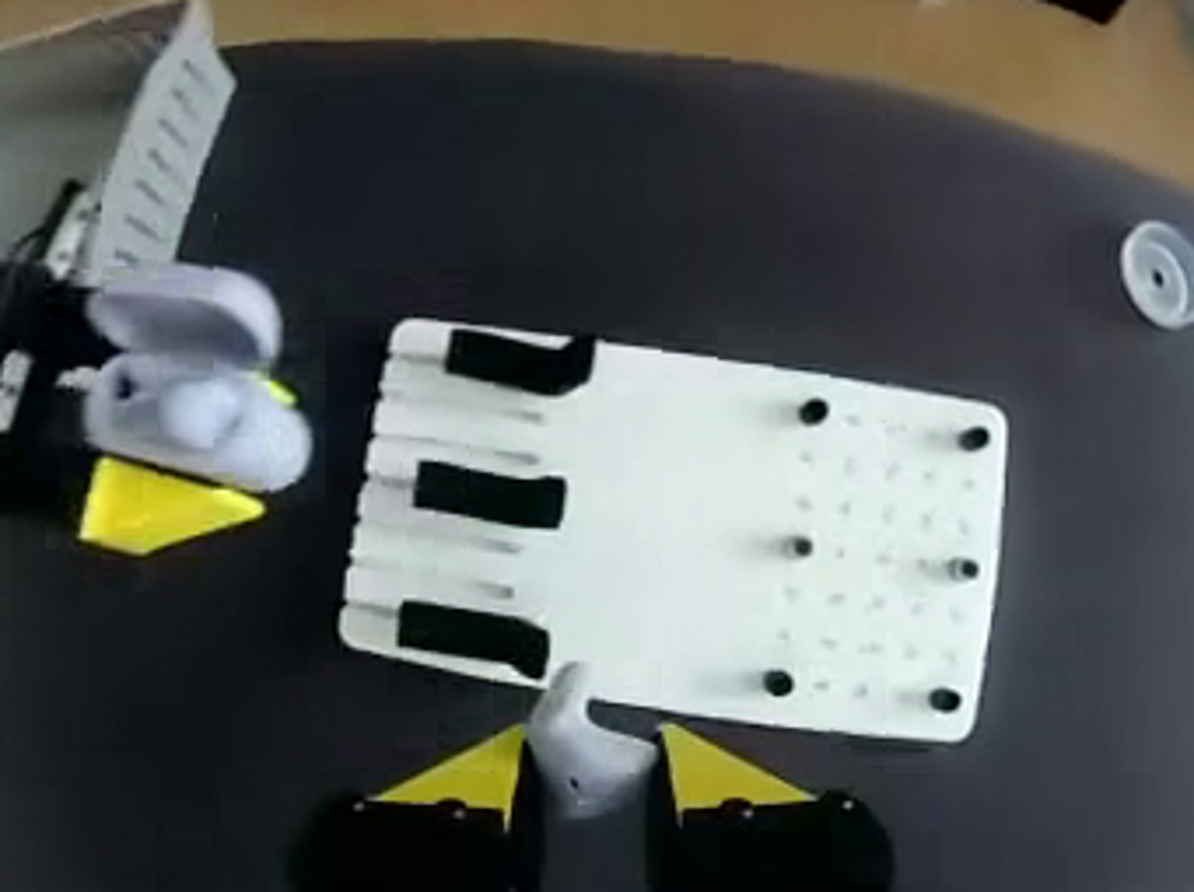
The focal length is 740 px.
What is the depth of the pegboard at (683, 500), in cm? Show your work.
Real size ≈ 15.8 cm
Opposite edges: (652, 706), (706, 356)
Apparent size = sqrt((706 - 652)^2 + (706 - 356)^2) = 354 px
Distance = focal length * real size / apparent size = 740 * 15.8 / 354 = 33.0 cm
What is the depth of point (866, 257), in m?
0.34
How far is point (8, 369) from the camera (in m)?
0.16
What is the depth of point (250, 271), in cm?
35.9
